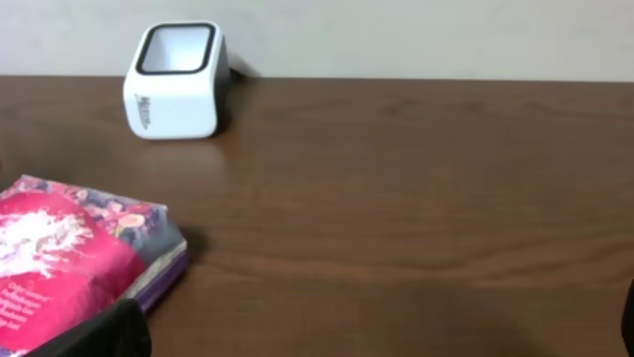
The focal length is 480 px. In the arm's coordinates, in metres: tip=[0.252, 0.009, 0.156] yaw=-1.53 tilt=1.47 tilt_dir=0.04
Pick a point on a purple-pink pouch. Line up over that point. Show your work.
Purple-pink pouch: at (66, 247)
Spot straight below the gripper: below the picture
Offset right in the picture ≈ -0.171 m
Offset up in the picture ≈ 0.135 m
Picture right, in the arm's axes = (cos(yaw), sin(yaw)) = (cos(-1.53), sin(-1.53)) = (0.041, -0.999)
Picture up, in the arm's axes = (-sin(yaw), cos(yaw)) = (0.999, 0.041)
Move = offset right × picture right + offset up × picture up = -0.171 × (0.041, -0.999) + 0.135 × (0.999, 0.041) = (0.128, 0.176) m
New position = tip + move = (0.252, 0.009) + (0.128, 0.176) = (0.380, 0.185) m
Distance to move = √(0.128² + 0.176²) = 0.218 m
Lined up before moving (within 0.02 m)? 0.218 ≥ 0.02, so no
